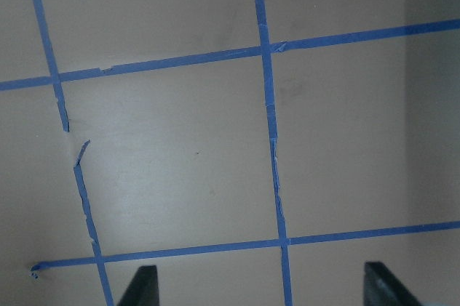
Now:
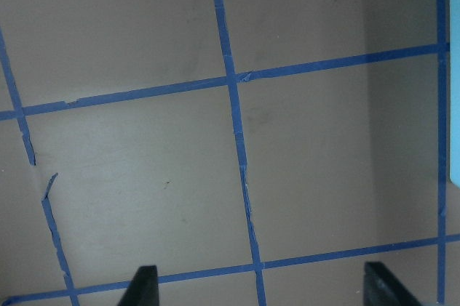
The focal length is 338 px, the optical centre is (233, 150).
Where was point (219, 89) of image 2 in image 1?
[253, 59]
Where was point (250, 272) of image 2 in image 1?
[275, 248]
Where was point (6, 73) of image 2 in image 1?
[44, 38]
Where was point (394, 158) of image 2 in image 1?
[429, 136]
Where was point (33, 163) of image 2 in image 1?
[67, 130]
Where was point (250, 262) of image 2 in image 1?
[276, 237]
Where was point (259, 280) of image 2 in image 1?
[284, 257]
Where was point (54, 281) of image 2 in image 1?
[83, 248]
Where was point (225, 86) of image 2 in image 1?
[259, 57]
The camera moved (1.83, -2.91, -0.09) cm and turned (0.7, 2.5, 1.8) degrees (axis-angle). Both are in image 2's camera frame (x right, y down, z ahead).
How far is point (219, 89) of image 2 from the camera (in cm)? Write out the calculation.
Match in image 1: (253, 59)
Lens distortion: small
Corrected for the turn = (253, 59) rotated by (-0.7, -2.5, -1.8) degrees = (235, 63)
Shift in y = 63 - 89 = -26 px
Pixels from centre = 63 - 150 = -87 px
Depth = (focal length * move down - pixels from centre * move ahead) / shift = (338 * (-2.91) - (-87) * (-0.09)) / (-26) = (-983.58 - 7.83) / (-26) = -991.41 / (-26) = 38.1 cm
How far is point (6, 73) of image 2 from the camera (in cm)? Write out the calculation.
Match in image 1: (44, 38)
Lens distortion: small
Corrected for the turn = (44, 38) rotated by (-0.7, -2.5, -1.8) degrees = (21, 46)
Shift in y = 46 - 73 = -27 px
Pixels from centre = 46 - 150 = -104 px
Depth = (focal length * move down - pixels from centre * move ahead) / shift = (338 * (-2.91) - (-104) * (-0.09)) / (-27) = (-983.58 - 9.36) / (-27) = -992.94 / (-27) = 36.8 cm
